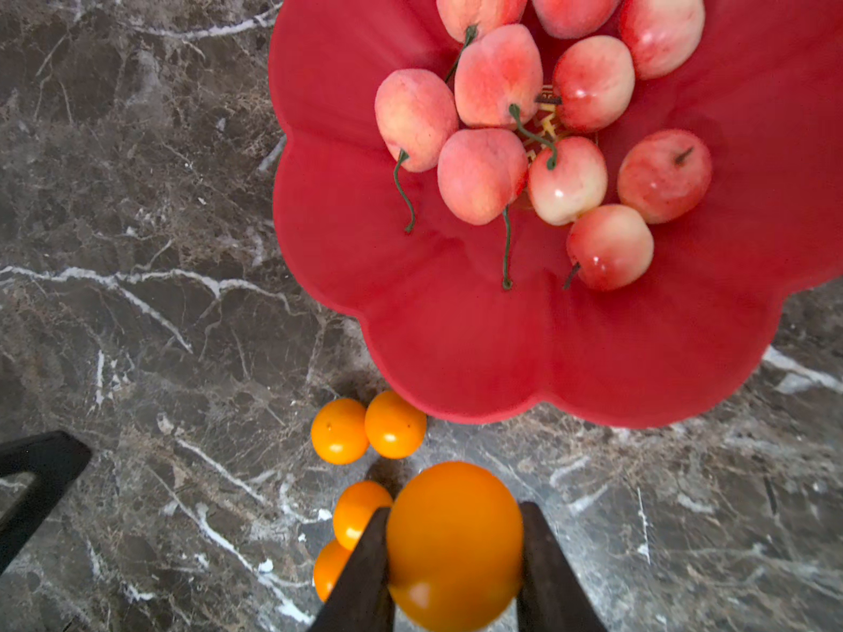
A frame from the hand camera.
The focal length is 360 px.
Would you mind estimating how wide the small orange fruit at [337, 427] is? 2.8 cm.
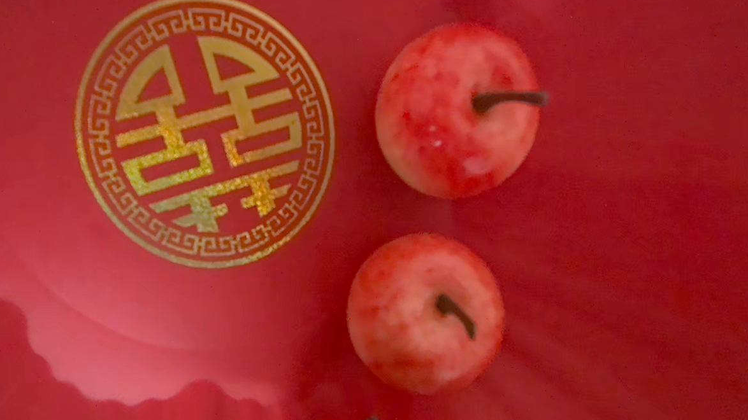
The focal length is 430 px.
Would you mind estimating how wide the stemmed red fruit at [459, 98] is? 3.4 cm.
